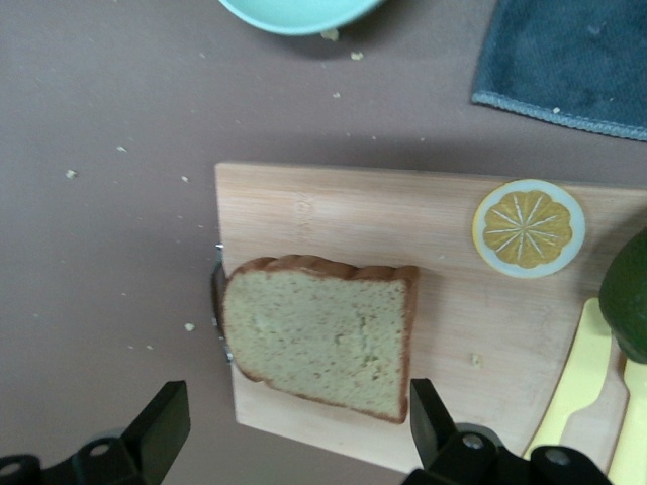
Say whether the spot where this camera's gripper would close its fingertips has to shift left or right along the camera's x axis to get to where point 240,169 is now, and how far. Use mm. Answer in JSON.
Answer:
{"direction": "left", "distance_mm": 50}

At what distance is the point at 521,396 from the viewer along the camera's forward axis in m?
0.26

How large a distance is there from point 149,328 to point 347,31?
314mm

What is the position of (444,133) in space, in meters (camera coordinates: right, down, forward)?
(0.071, -0.067, 0.235)

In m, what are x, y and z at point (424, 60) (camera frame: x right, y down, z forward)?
(0.057, -0.107, 0.226)

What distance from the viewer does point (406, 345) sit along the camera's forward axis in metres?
0.26

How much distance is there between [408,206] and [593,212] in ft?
0.33

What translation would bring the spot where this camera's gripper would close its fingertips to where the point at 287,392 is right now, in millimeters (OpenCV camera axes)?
(-19, 57, 142)

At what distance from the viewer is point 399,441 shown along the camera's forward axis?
0.31m

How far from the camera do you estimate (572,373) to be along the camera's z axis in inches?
9.50

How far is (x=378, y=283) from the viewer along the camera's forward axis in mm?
250

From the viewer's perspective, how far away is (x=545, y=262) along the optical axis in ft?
0.74

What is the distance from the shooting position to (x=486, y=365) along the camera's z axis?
260 mm

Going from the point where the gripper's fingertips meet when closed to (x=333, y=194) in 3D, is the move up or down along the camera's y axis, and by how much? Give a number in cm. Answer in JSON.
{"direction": "up", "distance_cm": 9.3}

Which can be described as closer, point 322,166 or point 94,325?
point 322,166

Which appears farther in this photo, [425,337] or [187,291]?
[187,291]

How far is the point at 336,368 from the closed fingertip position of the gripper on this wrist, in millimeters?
125

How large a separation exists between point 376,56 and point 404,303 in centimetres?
15.3

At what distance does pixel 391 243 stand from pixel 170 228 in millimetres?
190

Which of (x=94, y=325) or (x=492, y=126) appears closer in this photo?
(x=492, y=126)

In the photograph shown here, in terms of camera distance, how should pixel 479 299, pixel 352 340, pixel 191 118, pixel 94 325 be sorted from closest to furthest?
pixel 479 299
pixel 352 340
pixel 191 118
pixel 94 325

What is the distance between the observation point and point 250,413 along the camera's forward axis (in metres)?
0.35

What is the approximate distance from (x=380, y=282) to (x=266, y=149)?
124 millimetres

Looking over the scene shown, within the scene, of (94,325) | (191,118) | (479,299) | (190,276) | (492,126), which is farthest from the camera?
(94,325)

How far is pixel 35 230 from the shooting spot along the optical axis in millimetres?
390

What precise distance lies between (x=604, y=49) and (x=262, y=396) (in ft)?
1.10

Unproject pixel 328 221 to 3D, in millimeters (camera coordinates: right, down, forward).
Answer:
(1, -15, 269)
